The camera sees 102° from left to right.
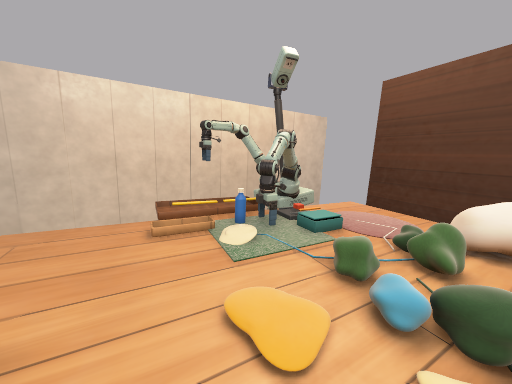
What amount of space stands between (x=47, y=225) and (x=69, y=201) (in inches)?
9.55

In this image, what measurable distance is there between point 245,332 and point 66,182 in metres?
2.065

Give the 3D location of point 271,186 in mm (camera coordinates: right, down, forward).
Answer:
(63, -22, 847)

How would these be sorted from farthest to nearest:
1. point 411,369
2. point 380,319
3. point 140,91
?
1. point 140,91
2. point 380,319
3. point 411,369

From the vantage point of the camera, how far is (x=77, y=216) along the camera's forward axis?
1759 millimetres

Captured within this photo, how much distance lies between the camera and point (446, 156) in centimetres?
150.8

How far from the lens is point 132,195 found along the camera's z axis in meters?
1.924

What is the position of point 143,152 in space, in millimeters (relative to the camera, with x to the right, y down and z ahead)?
(-1034, -363, 1906)

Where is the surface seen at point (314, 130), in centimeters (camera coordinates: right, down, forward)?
(79.1, -83.2, 280.5)

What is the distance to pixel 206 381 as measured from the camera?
0.265m

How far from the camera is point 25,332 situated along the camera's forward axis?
1.059 ft

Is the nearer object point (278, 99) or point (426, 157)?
point (278, 99)

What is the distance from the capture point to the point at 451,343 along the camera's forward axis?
33.7 centimetres

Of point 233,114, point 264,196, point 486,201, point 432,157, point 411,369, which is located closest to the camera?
point 411,369

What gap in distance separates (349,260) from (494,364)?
0.812 feet

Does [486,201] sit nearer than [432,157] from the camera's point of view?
Yes

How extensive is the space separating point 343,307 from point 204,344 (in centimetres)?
26.7

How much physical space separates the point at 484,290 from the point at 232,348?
1.308ft

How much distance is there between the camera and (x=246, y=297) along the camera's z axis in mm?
389

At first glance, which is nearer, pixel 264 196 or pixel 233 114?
pixel 264 196

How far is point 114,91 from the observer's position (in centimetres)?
173.2

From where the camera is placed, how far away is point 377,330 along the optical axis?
356mm

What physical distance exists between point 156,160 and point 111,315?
5.975 feet
